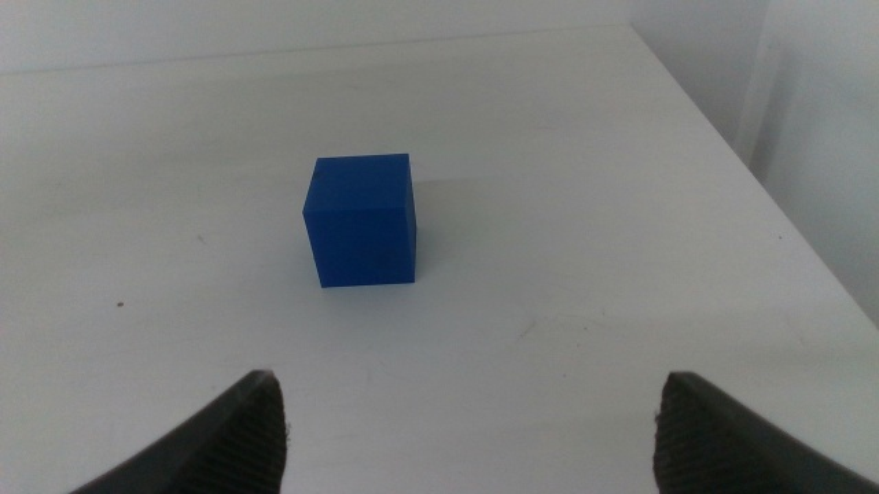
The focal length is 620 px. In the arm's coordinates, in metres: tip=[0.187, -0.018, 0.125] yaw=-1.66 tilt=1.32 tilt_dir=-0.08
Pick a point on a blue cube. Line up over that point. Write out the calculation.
Blue cube: pixel (359, 212)
Spot straight below the gripper: below the picture
Offset right in the picture ≈ -0.049 m
Offset up in the picture ≈ 0.178 m
Picture right, in the arm's axes = (cos(yaw), sin(yaw)) = (cos(-1.66), sin(-1.66)) = (-0.089, -0.996)
Picture up, in the arm's axes = (-sin(yaw), cos(yaw)) = (0.996, -0.089)
Move = offset right · picture right + offset up · picture up = -0.049 · (-0.089, -0.996) + 0.178 · (0.996, -0.089) = (0.182, 0.033) m
New position = tip + move = (0.187, -0.018) + (0.182, 0.033) = (0.369, 0.015) m
Length of the move = √(0.182² + 0.033²) = 0.185 m
Lined up to begin with (within 0.02 m)? 0.185 ≥ 0.02, so no
